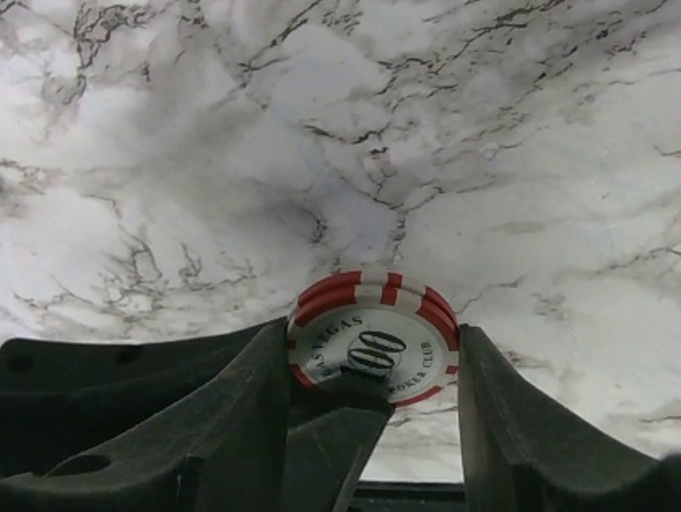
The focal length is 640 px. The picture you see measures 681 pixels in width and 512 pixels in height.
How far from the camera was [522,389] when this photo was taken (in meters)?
0.099

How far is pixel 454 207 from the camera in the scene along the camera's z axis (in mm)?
218

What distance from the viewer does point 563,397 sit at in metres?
0.278

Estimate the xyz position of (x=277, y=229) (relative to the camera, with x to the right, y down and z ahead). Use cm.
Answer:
(-2.5, -1.1, 26.4)

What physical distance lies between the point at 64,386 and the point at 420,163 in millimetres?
127

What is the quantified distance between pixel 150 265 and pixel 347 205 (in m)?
0.130

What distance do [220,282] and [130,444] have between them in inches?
9.02

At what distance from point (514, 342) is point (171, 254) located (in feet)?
0.533

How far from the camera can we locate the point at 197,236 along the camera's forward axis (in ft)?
0.950

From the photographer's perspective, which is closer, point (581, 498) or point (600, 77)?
point (581, 498)

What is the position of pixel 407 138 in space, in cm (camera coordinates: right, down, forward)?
(2.2, -3.7, 20.4)

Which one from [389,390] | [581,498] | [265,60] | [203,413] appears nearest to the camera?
[581,498]

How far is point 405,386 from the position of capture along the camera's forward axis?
0.149 meters

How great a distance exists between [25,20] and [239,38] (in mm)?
84

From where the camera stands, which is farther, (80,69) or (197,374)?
(80,69)

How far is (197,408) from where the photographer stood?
9.7 centimetres

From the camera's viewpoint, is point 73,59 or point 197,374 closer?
point 197,374

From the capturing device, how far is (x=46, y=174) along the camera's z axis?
0.297m

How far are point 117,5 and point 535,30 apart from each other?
0.433 ft

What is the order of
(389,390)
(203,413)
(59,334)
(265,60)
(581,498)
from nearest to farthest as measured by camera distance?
(581,498) < (203,413) < (389,390) < (265,60) < (59,334)

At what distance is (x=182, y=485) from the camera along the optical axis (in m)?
0.068

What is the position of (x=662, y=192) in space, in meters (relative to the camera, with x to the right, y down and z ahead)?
(0.096, -0.019, 0.181)

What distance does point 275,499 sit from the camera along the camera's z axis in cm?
11.1
